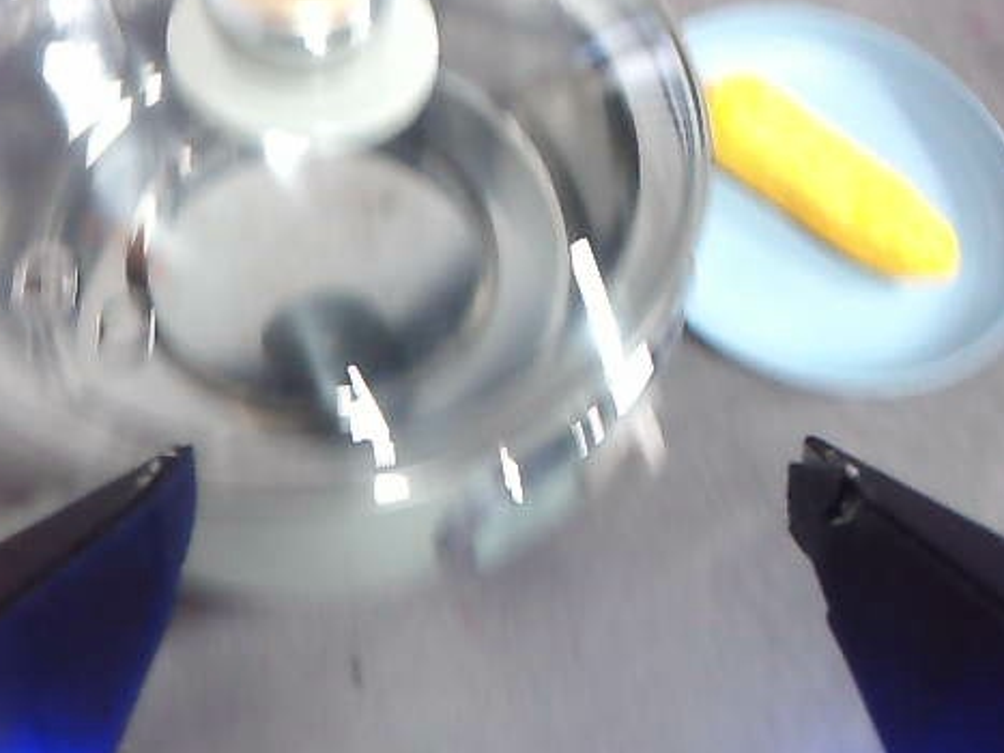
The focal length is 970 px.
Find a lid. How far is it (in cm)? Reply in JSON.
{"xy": [278, 145], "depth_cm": 25.7}
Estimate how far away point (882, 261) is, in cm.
43.0
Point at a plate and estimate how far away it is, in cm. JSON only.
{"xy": [779, 302], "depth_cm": 43.1}
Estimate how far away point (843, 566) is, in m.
0.099
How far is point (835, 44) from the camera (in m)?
0.487
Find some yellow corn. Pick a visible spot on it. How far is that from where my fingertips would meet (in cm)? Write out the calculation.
Where the fingertips would meet: pixel (496, 473), depth: about 13.3 cm
Yellow corn: pixel (775, 145), depth: about 43.3 cm
Ahead = object depth - fingertip depth = 43.3 - 13.3 = 30.0 cm
Right of the fingertips: about 12.3 cm
Down from the fingertips: about -8.5 cm
Total distance = sqrt(ahead^2 + right^2 + down^2) = sqrt(30.0^2 + 12.3^2 + (-8.5)^2) = 33.5 cm
